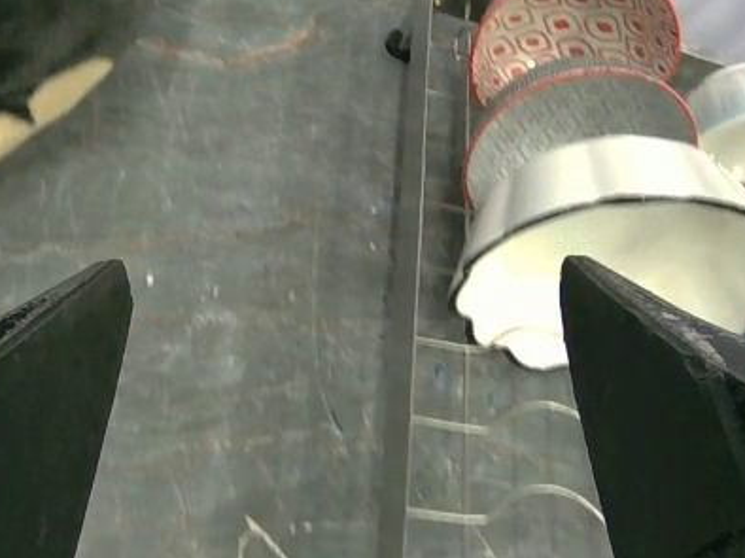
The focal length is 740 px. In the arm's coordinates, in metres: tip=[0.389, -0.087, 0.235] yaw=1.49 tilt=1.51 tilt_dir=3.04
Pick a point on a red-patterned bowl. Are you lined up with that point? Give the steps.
Red-patterned bowl: pixel (583, 6)
Where the gripper would land if it went straight down: (187, 506)
Offset right in the picture ≈ 0.188 m
Offset up in the picture ≈ 0.271 m
Picture right, in the arm's axes = (cos(yaw), sin(yaw)) = (cos(1.49), sin(1.49)) = (0.081, 0.997)
Picture up, in the arm's axes = (-sin(yaw), cos(yaw)) = (-0.997, 0.081)
Move = offset right * picture right + offset up * picture up = 0.188 * (0.081, 0.997) + 0.271 * (-0.997, 0.081) = (-0.255, 0.209) m
Target = tip + move = (0.389, -0.087) + (-0.255, 0.209) = (0.134, 0.122) m
Distance to move = sqrt((-0.255)^2 + 0.209^2) = 0.330 m
Lined up (within 0.02 m)? 0.330 >= 0.02, so no
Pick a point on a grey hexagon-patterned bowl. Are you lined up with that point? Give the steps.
Grey hexagon-patterned bowl: pixel (571, 101)
Where the gripper would land if it went straight down: (187, 506)
Offset right in the picture ≈ 0.142 m
Offset up in the picture ≈ 0.161 m
Picture right, in the arm's axes = (cos(yaw), sin(yaw)) = (cos(1.49), sin(1.49)) = (0.081, 0.997)
Picture up, in the arm's axes = (-sin(yaw), cos(yaw)) = (-0.997, 0.081)
Move = offset right * picture right + offset up * picture up = 0.142 * (0.081, 0.997) + 0.161 * (-0.997, 0.081) = (-0.149, 0.155) m
Target = tip + move = (0.389, -0.087) + (-0.149, 0.155) = (0.240, 0.068) m
Distance to move = sqrt((-0.149)^2 + 0.155^2) = 0.215 m
Lined up (within 0.02 m)? 0.215 >= 0.02, so no
